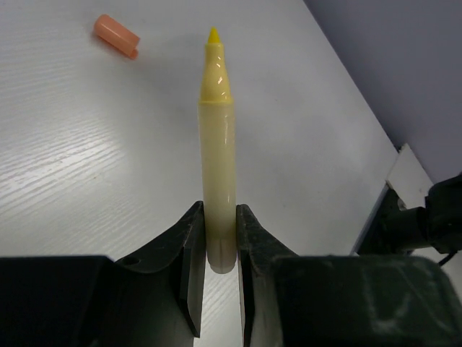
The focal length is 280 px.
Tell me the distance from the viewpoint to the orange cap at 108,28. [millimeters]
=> Approx. 265 mm.
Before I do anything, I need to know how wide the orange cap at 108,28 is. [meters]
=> Approx. 0.02 m.
